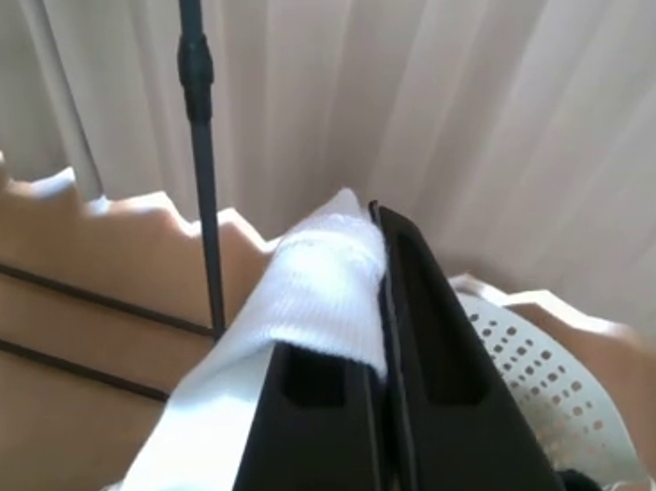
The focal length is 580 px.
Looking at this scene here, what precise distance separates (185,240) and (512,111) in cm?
82.4

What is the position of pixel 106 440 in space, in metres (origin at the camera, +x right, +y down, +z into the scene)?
(-0.438, 0.385, 1.131)

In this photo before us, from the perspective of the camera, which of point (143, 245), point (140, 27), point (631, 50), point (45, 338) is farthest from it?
point (143, 245)

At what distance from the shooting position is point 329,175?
4.157 ft

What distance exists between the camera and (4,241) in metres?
1.356

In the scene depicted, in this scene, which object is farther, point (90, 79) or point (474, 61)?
point (90, 79)

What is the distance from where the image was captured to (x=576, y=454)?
1.012 metres

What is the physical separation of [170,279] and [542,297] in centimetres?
88.0

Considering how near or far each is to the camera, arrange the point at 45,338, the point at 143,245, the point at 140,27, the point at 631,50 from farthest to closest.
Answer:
the point at 143,245 → the point at 45,338 → the point at 140,27 → the point at 631,50

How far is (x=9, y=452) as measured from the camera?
109.9 centimetres

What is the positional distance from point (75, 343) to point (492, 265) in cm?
93.3

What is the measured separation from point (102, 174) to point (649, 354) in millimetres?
1366

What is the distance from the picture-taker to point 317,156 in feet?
4.047

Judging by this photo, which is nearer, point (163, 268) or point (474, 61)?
point (474, 61)

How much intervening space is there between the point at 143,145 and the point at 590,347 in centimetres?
114.6

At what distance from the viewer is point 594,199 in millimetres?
1080

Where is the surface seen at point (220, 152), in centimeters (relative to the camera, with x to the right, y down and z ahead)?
(-23.7, -20.5, 128.2)

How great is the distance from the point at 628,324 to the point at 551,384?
43.9cm

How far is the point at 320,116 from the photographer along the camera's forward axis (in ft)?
3.748

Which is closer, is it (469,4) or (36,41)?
(469,4)

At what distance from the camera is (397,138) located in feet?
3.542

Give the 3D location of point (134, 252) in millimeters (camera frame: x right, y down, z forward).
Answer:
(-462, 18, 1382)

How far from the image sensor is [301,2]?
0.912m
